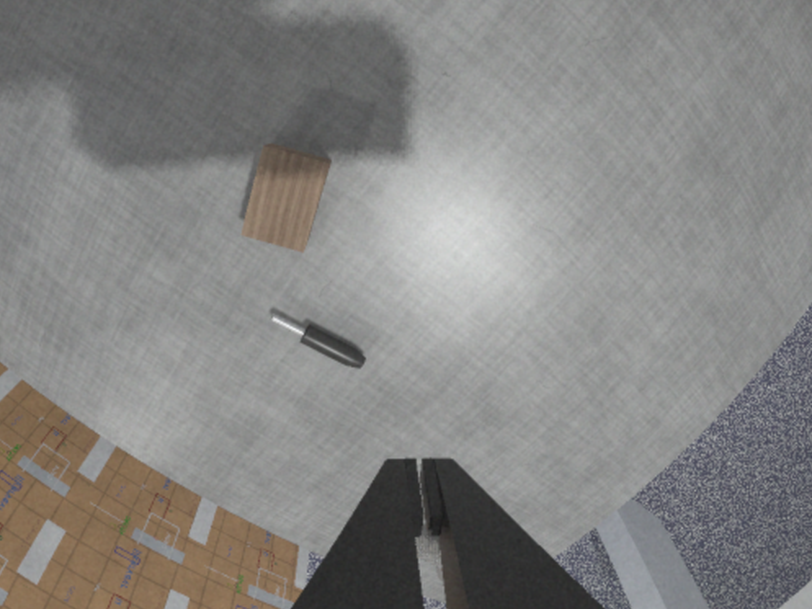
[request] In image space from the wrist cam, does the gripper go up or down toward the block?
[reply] Shift up, then it points at the block.
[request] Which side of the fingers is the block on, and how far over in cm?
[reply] It comes to 4.2 cm left.
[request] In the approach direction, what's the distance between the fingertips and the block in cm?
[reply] 12.8 cm ahead.
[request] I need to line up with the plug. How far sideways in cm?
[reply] About 2.8 cm left, I think.
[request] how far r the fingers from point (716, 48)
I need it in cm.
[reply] I'd put it at 25.7 cm.
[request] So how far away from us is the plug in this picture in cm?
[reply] 22.0 cm.
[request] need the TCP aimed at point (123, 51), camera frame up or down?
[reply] Direction: up.
